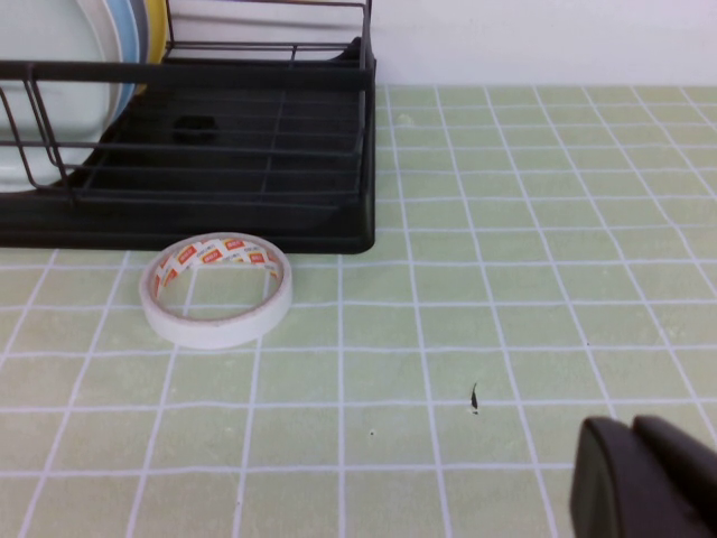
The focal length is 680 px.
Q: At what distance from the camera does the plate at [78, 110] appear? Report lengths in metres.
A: ~0.469 m
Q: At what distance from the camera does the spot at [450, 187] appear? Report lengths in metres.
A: ~0.503 m
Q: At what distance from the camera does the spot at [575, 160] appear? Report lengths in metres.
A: ~0.533 m
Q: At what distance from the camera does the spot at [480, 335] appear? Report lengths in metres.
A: ~0.385 m
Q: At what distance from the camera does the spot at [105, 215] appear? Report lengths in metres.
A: ~0.440 m
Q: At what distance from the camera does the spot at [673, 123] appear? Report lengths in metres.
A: ~0.576 m
